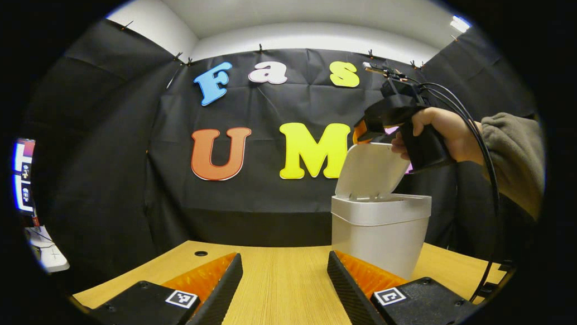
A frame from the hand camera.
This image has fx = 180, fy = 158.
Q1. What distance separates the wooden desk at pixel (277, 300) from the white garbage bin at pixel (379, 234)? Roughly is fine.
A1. 27 centimeters.

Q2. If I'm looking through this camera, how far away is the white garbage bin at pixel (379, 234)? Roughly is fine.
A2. 24 centimeters.

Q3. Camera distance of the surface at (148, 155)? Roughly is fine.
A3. 70 centimeters.

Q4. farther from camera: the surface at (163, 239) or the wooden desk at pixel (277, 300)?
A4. The surface at (163, 239).

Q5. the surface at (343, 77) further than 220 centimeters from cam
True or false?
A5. False.

